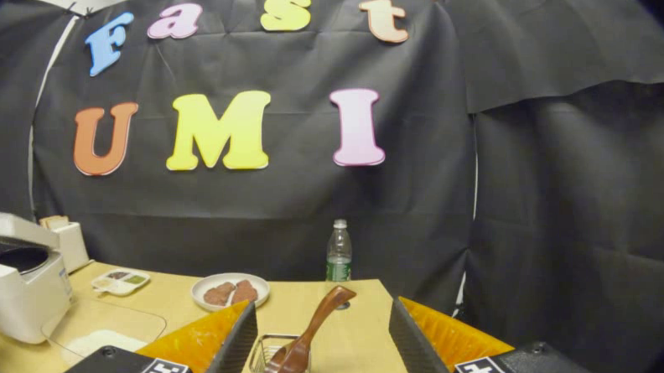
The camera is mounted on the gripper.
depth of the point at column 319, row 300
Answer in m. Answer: 0.626
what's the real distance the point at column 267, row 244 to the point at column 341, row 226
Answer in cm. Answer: 31.8
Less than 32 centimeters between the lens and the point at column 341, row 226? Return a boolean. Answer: False
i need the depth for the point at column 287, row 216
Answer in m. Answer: 0.846
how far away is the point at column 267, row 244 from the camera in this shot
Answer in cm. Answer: 83.3
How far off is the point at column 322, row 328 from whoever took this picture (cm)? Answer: 47.5
